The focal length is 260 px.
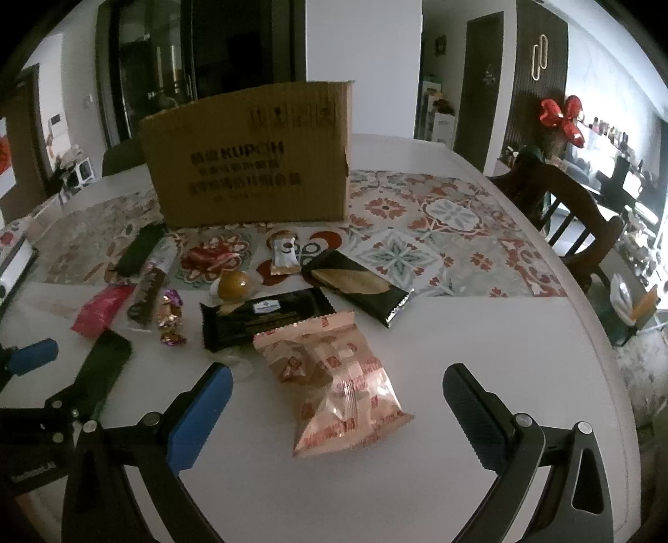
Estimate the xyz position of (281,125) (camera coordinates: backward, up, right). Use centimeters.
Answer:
(-19.4, 14.6, -5.1)

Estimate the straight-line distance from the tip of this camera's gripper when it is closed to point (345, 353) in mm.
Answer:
4

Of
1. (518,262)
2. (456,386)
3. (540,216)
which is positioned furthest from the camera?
(540,216)

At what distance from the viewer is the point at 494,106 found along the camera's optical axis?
1736 millimetres

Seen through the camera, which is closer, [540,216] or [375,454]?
[375,454]

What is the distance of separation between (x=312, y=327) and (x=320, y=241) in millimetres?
119

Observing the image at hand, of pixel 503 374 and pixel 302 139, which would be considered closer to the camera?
pixel 503 374

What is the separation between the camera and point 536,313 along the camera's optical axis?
0.606 feet

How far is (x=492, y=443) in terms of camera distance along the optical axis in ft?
0.20

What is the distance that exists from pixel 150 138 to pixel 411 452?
1.161ft

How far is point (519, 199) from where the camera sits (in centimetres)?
51.3

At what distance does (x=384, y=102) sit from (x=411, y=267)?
1.32m

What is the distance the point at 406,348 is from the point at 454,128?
141.64 inches

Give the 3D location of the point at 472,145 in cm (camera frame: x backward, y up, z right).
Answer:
(-237.8, 166.1, 156.5)

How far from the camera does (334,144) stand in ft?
0.69

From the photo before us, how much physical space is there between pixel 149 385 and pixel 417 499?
186 millimetres

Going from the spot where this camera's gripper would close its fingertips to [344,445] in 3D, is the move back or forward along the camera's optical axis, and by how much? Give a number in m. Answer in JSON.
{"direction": "back", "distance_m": 0.026}

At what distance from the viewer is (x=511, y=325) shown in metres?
0.18

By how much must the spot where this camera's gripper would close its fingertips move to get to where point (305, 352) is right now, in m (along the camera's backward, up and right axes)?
(-0.004, 0.002, -0.018)

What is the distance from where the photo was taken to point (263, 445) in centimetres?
12.0

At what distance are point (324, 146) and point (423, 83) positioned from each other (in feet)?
13.19

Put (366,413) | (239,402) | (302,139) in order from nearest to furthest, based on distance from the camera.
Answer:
1. (366,413)
2. (239,402)
3. (302,139)

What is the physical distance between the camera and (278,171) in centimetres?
22.9

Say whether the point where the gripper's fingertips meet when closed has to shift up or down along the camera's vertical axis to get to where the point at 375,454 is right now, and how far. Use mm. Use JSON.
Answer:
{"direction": "down", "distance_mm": 54}

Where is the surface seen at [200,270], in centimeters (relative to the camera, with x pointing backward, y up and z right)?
(-22.2, 1.7, -13.2)

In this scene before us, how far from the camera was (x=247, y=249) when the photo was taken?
0.24 meters
